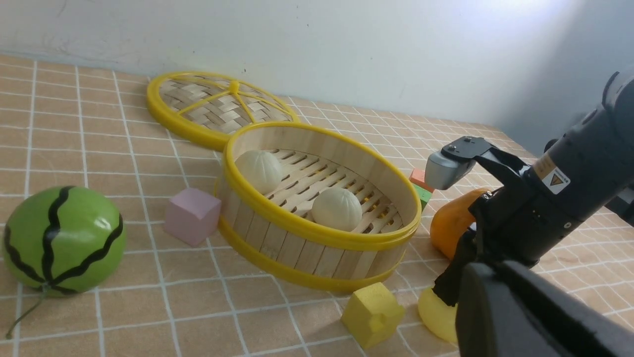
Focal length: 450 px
Prompt: In this image, is the basket @ (320, 257) narrower than 300 millimetres? Write 1 for yes and 0 for no.
Response: 1

